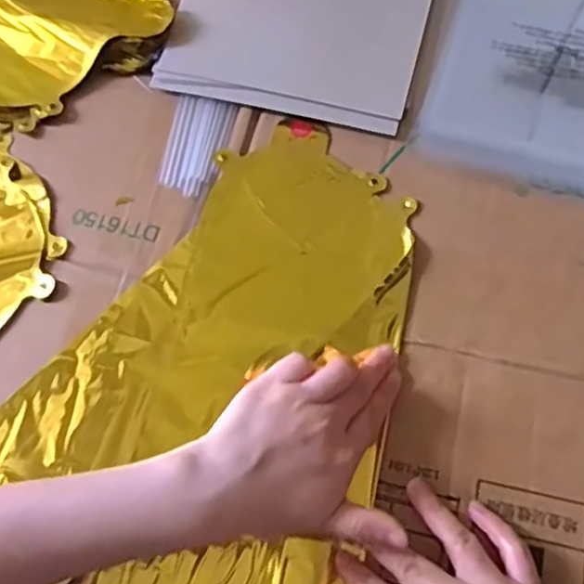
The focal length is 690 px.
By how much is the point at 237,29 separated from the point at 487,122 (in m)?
0.214

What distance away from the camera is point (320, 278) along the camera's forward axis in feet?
1.550

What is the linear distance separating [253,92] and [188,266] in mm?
156

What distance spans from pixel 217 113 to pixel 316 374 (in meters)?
0.233

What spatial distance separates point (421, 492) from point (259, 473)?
4.21 inches

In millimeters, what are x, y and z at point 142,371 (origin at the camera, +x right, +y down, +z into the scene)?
(-98, 52, 452)

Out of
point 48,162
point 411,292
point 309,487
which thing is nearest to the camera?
point 309,487

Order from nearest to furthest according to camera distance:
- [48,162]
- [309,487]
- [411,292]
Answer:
[309,487], [411,292], [48,162]

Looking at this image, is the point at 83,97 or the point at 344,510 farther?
the point at 83,97

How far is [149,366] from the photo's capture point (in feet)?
1.487

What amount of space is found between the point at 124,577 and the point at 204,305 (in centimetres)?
17.1

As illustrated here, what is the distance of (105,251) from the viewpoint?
0.485 meters

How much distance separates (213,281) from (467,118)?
0.743 ft

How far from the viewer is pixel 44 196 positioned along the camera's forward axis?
1.635ft

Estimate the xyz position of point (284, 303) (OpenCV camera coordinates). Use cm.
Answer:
(-0.5, 0.7, 46.7)

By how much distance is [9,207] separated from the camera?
0.491 meters

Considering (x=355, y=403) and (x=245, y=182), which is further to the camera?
(x=245, y=182)

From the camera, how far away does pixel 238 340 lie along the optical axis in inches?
18.03

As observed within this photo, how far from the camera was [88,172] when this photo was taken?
50.9 centimetres

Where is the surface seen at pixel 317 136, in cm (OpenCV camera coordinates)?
(1.9, -11.5, 51.1)

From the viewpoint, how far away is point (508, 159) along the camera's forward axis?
0.503m

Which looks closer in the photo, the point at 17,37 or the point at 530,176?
the point at 530,176

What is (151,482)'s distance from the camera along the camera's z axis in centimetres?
35.6
